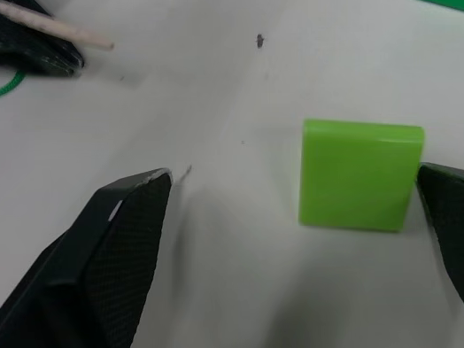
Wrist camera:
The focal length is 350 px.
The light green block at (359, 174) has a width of 29 mm.
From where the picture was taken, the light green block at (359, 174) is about 88 mm away.
